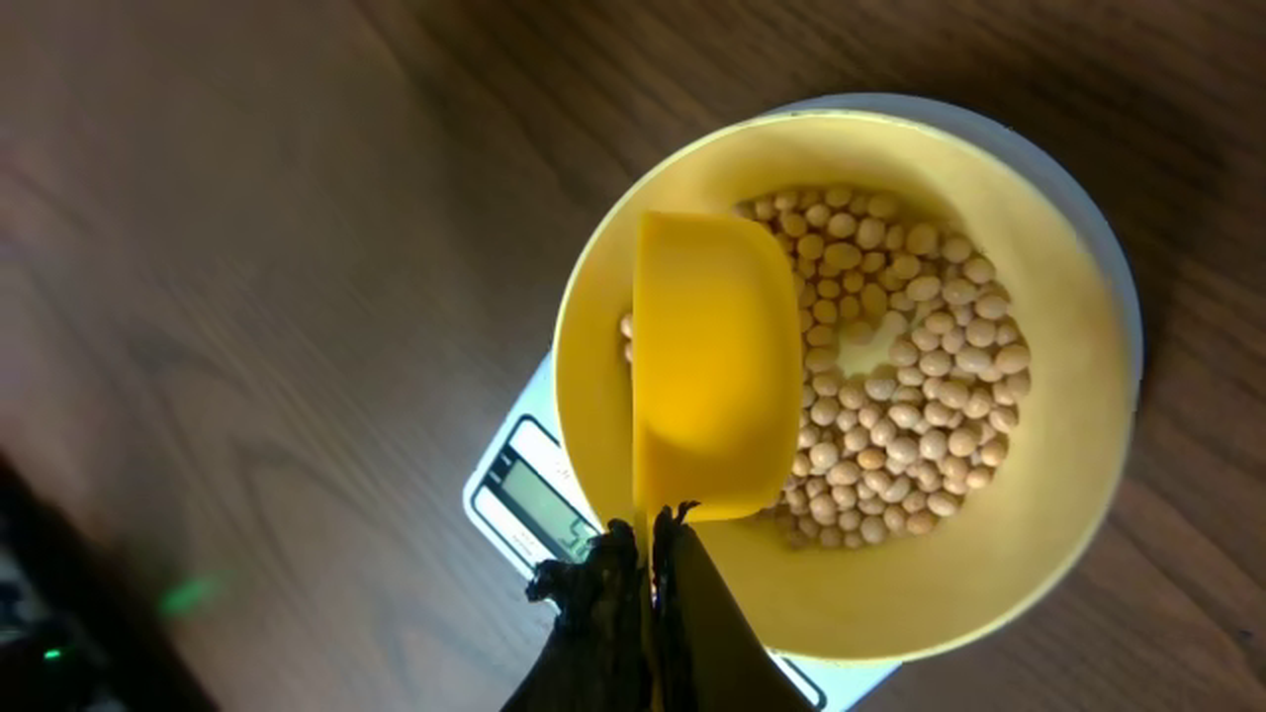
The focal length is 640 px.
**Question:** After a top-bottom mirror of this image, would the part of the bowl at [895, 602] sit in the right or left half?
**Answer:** Right

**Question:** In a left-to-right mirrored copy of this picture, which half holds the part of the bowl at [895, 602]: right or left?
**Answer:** Left

